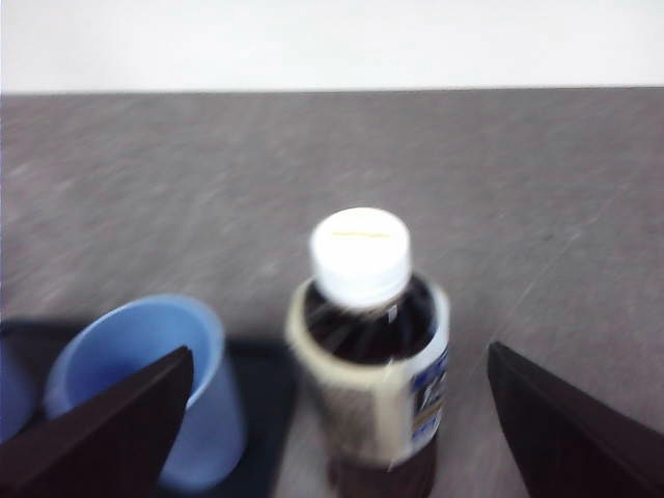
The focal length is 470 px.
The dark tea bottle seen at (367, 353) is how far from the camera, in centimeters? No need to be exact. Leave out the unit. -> 15
